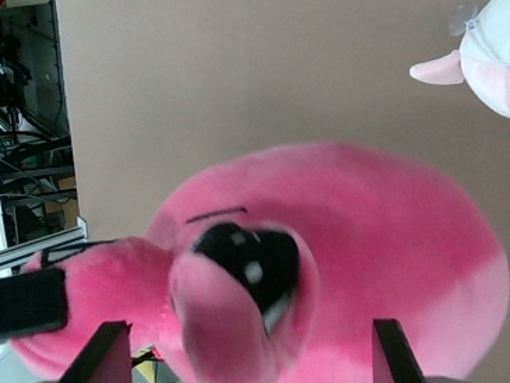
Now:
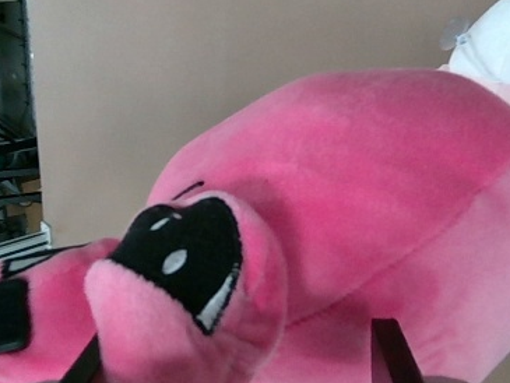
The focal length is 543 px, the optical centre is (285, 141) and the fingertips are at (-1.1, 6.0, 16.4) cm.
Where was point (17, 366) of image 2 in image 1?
[57, 344]
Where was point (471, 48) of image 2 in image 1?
[479, 33]
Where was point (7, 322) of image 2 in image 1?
[47, 305]
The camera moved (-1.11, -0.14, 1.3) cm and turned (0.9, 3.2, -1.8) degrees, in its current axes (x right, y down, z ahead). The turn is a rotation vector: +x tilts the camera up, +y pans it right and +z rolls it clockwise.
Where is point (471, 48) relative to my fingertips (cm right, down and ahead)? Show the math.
Match in image 1: (479, 33)
Lens distortion: small
Without the rotation = (479, 33) rotated by (-0.9, -3.2, 1.8) degrees = (448, 49)
Disparity in x = 448 - 471 = -23 px
Pixels from centre = 448 - 285 = 163 px
Depth = (focal length × move right - pixels from centre × move ahead) / disparity = (543 × (-1.11) - 163 × 1.3) / (-23) = (-602.73 - 211.9) / (-23) = -814.63 / (-23) = 35.4 cm
Right of the camera = (x - centre x) × depth / focal length = (471 - 285) × 35.4 / 543 = 12.1 cm
Down from the camera = (y - centre y) × depth / focal length = (48 - 141) × 35.4 / 543 = -6.1 cm
Offset = (right, down, depth) - fingertips = (12.1, -6.1, 35.4) - (-1.1, 6.0, 16.4) = (13.2, -12.1, 19.0) cm
If I closed now, would that point be between the fingertips? no
